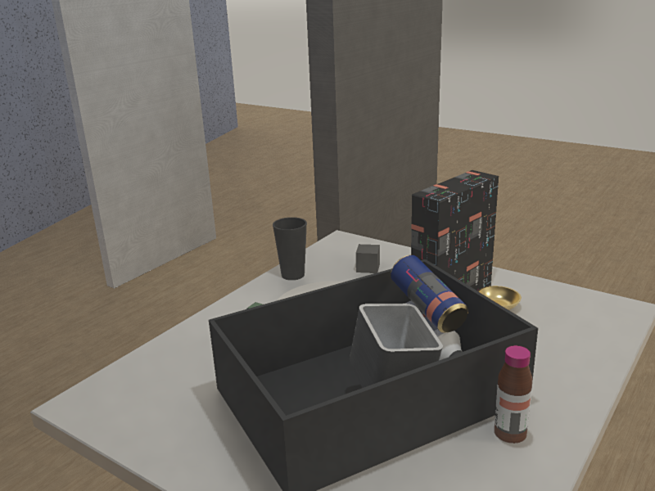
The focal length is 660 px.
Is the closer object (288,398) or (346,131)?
(288,398)

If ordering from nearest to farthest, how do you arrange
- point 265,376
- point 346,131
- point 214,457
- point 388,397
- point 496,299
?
point 388,397 → point 214,457 → point 265,376 → point 496,299 → point 346,131

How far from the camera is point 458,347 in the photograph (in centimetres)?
95.6

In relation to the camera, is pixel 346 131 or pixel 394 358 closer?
pixel 394 358

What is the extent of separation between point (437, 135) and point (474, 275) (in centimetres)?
179.2

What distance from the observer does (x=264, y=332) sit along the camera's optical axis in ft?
3.250

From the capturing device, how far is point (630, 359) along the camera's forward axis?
1.022m

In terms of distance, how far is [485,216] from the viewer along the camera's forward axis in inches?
46.14

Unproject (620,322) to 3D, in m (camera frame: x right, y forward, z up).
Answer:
(0.501, 1.124, -0.131)

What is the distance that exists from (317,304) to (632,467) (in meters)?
1.408

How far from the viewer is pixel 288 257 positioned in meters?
1.289

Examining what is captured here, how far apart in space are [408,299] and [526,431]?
314 millimetres

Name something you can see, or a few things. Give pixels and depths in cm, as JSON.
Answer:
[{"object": "cup", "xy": [291, 246], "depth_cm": 127.7}, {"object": "bin", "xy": [392, 335], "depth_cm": 95.2}, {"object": "box", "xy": [458, 226], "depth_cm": 111.6}, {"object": "can", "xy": [429, 294], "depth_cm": 95.6}]

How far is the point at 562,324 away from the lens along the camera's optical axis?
1.124 metres

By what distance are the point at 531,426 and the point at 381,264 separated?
54.5 cm

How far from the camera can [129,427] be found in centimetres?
91.7

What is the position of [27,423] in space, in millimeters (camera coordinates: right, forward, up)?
(-1015, 2223, -602)

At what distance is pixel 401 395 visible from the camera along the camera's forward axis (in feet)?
2.656
